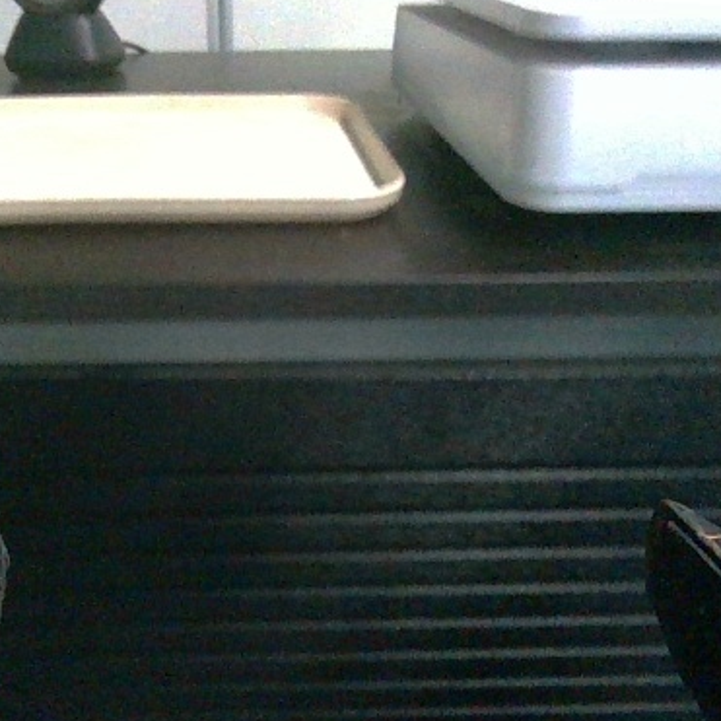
### In the gripper frame, how far must I translate up or down so I'm aligned with the scale?
1.7cm up.

### Before grasping the scale, should you move the gripper right?
Yes.

### Please find the distance between the beige tray and the gripper's fingertips.
40.4cm.

